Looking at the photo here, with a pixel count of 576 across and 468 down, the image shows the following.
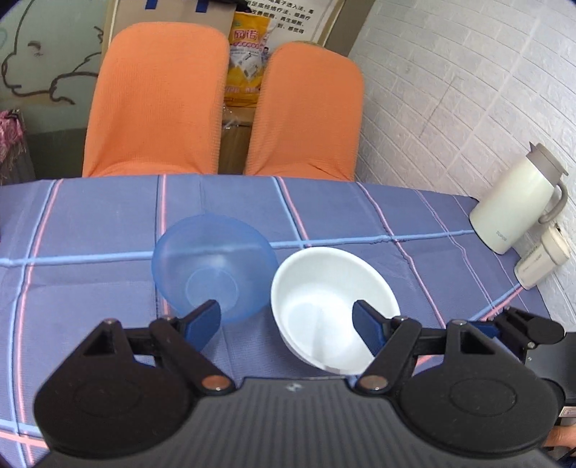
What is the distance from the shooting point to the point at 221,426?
0.045 metres

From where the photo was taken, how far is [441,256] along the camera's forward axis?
390mm

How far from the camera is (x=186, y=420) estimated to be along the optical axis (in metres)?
0.046

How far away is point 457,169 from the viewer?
67.5 centimetres

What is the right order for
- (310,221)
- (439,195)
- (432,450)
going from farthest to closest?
(439,195), (310,221), (432,450)

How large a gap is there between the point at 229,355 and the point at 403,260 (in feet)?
0.846

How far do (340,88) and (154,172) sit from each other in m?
0.609

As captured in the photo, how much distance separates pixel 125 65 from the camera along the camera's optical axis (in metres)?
0.455

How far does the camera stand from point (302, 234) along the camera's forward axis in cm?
31.4

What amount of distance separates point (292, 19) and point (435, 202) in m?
0.983

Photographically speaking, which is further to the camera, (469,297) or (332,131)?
(332,131)

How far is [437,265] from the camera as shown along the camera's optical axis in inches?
14.47

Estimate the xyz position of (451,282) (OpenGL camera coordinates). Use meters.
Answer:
(0.235, -0.066, -0.355)

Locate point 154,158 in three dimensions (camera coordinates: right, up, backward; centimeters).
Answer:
(-38.1, 21.4, -62.4)

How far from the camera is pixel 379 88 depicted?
915mm

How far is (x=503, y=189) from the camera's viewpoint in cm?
43.8

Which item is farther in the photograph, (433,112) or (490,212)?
(433,112)

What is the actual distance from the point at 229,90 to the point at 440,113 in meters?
0.771

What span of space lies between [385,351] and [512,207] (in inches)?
21.91

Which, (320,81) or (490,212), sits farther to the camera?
(320,81)

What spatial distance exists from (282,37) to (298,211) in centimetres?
102.5

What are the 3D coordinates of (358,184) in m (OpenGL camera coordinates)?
(0.104, 0.093, -0.439)

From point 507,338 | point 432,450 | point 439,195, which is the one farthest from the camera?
point 439,195
